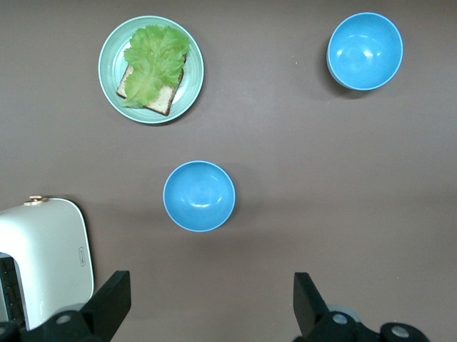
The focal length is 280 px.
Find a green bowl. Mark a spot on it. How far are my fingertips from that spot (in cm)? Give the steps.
Where the fingertips would meet: at (213, 278), depth ≈ 16.4 cm
Green bowl: at (111, 62), depth ≈ 53.3 cm
Ahead = object depth - fingertip depth = 53.3 - 16.4 = 36.9 cm
Right of the fingertips ≈ -22.1 cm
Down from the fingertips ≈ -28.0 cm
Distance = √(ahead² + right² + down²) = √(36.9² + (-22.1)² + (-28.0)²) = 51.3 cm
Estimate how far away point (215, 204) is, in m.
0.56
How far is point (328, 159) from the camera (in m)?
0.56
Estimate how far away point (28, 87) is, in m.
0.55
